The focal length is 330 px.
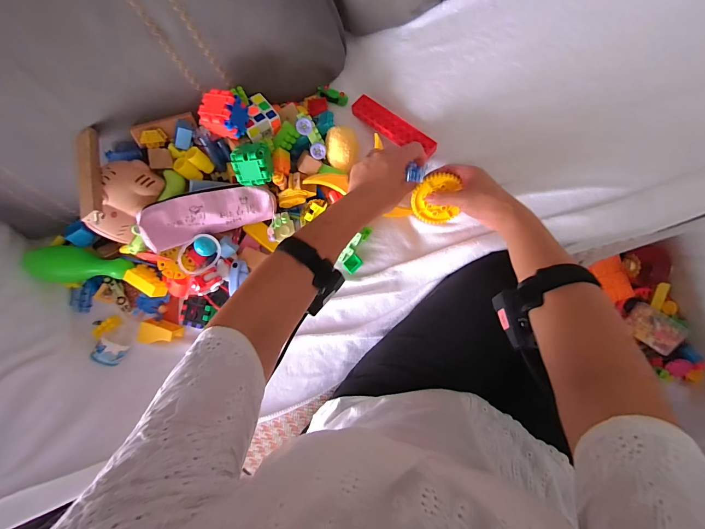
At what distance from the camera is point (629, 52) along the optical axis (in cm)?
47.5

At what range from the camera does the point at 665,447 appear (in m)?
0.221

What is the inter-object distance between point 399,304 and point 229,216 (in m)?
0.304

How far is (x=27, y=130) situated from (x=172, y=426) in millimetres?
500

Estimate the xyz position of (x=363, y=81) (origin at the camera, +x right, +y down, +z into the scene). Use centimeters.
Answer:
(1.8, -31.2, 56.5)

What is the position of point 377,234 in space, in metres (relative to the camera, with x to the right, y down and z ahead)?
(0.042, -0.051, 0.557)

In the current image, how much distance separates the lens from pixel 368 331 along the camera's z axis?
55.0cm

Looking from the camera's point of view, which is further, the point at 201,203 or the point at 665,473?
the point at 201,203

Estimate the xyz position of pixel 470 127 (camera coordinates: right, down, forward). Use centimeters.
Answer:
(18.8, -21.8, 52.6)

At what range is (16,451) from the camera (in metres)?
0.496

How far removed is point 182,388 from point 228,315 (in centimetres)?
8.0

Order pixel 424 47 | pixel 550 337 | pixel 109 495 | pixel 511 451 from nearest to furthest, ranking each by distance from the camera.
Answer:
pixel 109 495 → pixel 550 337 → pixel 511 451 → pixel 424 47

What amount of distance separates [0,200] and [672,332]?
1356 mm

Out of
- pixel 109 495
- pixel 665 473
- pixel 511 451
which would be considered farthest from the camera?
pixel 511 451

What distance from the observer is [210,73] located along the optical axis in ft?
1.567

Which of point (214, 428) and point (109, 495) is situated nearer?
point (109, 495)

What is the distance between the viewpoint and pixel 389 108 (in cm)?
55.3

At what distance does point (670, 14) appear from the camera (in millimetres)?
469

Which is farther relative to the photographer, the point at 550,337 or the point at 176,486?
the point at 550,337

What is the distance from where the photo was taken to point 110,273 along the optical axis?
1.836ft

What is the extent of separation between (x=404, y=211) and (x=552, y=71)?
11.74 inches

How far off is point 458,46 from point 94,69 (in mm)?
519

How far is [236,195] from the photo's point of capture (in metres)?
0.500
